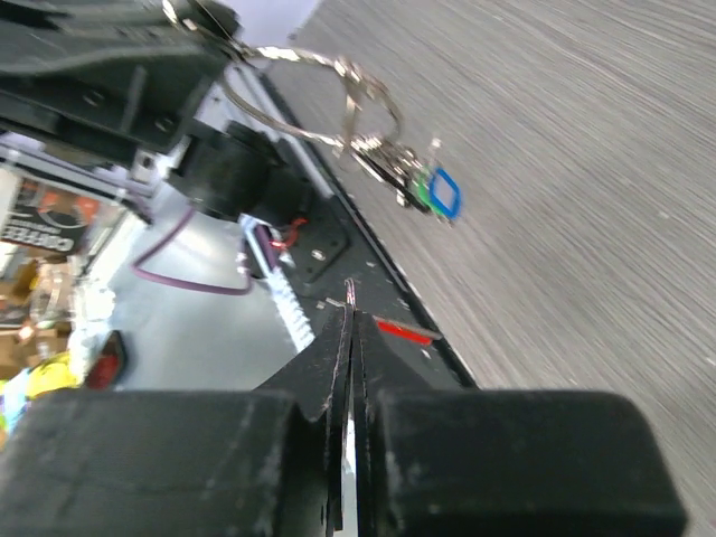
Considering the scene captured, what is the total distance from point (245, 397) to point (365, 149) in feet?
0.62

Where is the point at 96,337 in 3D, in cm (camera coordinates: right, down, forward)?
(-45.0, 11.9, 74.4)

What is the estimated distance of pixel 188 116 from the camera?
193 mm

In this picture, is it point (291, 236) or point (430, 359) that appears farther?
point (291, 236)

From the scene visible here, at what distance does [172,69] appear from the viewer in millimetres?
163

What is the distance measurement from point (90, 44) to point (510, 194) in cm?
29.5

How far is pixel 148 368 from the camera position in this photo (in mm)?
630

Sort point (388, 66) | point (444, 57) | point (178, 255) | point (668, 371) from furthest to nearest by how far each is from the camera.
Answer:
point (178, 255) > point (388, 66) > point (444, 57) > point (668, 371)

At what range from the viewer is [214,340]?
1.805 feet

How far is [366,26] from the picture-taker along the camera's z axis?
513mm

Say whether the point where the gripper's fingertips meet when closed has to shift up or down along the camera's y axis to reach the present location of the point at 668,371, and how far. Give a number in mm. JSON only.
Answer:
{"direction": "down", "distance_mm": 45}

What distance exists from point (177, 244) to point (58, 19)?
53.8 cm

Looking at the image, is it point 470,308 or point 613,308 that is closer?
point 613,308

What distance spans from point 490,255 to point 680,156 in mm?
141

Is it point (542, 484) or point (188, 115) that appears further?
point (188, 115)

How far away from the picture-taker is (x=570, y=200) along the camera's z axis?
32.3 centimetres

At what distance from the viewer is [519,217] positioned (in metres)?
0.34

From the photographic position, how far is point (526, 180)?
347 mm

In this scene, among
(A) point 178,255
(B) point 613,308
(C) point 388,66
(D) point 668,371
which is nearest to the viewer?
(D) point 668,371

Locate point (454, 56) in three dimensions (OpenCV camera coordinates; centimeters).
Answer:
(9.2, -20.5, 42.2)

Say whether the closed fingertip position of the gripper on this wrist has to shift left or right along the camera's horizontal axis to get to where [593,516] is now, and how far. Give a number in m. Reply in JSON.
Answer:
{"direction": "right", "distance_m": 0.019}

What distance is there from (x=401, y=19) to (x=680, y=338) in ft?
1.35

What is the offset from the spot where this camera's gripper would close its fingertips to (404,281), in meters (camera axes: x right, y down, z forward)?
(0.043, -0.006, 0.250)

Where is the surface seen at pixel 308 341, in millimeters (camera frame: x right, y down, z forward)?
(-53, 75, 449)

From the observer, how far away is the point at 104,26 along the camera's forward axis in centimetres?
16.1

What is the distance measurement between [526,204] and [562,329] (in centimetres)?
10.1

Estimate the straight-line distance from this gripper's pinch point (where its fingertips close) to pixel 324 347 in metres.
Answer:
0.04
